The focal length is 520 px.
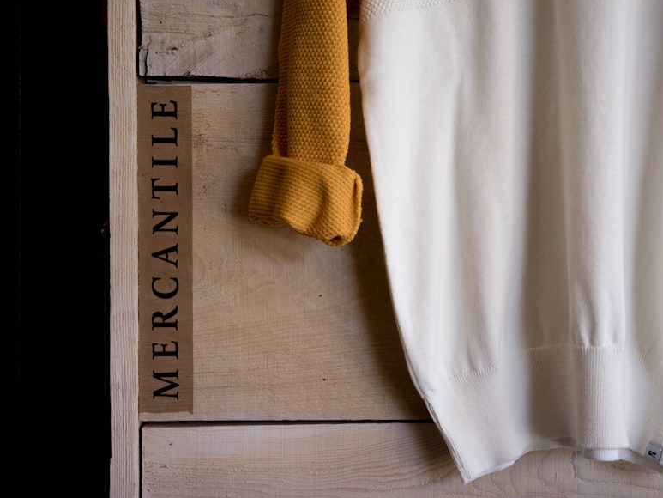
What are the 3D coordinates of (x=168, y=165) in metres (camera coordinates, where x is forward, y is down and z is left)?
(0.70, -0.11, 0.21)

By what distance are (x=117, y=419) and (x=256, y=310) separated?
24cm

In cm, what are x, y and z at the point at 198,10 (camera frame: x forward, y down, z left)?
(68, -31, 17)

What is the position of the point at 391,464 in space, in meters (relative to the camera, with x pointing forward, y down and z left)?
(0.72, 0.30, -0.08)

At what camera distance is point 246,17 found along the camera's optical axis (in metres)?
0.68

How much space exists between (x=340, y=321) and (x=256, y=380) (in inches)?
5.5

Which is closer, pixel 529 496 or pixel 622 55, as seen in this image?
pixel 622 55

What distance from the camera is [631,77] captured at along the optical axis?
0.60m

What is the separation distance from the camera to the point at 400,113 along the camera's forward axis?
61 centimetres

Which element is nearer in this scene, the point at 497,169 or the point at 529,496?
the point at 497,169

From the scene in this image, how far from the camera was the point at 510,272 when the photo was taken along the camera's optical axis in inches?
25.3

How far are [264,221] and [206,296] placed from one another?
143mm

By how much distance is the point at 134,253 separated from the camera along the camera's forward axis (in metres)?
0.70

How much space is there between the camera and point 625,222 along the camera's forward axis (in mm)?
625

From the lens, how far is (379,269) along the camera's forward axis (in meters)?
0.69

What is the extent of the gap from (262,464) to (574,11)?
2.25 feet

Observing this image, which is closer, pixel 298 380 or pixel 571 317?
pixel 571 317

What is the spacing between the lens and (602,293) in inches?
22.2

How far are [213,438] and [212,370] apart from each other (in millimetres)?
95

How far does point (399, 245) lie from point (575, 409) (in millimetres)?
289

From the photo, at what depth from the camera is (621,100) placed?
57 centimetres
